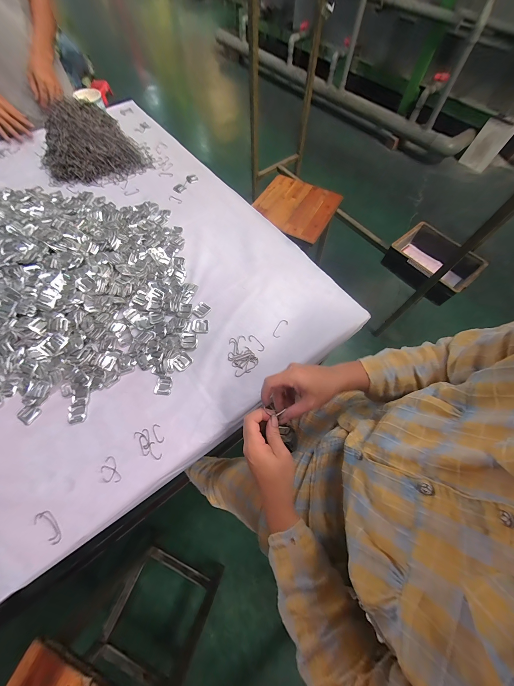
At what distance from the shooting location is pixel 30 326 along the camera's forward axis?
457 mm

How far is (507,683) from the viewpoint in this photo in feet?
0.414

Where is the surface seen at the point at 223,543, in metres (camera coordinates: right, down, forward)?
(-0.131, 0.790, 0.935)

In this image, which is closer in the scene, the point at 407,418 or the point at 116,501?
the point at 407,418

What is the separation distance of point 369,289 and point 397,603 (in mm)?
1533

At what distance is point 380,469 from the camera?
254 mm

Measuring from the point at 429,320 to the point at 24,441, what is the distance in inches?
70.66

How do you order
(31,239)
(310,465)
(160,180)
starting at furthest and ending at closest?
(160,180)
(31,239)
(310,465)

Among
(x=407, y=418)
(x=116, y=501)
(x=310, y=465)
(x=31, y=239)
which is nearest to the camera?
(x=407, y=418)

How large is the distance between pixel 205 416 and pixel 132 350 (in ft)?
0.659

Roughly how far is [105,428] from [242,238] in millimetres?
514

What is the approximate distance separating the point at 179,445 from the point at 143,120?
3.562 ft

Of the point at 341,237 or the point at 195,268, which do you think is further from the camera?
the point at 341,237

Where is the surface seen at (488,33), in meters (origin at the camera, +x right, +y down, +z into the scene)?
(1.273, -1.702, 1.303)

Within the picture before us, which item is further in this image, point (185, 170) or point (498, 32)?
point (498, 32)

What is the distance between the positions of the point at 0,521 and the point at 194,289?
0.504 metres

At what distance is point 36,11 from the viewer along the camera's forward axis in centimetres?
72.5

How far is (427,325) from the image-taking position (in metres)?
1.442

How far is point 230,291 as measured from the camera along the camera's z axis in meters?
0.551

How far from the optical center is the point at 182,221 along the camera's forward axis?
0.644 m

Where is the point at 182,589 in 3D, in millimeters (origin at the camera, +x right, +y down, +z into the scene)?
(-306, 1004, 967)

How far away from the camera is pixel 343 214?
4.158 feet

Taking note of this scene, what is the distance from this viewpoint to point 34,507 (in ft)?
1.223
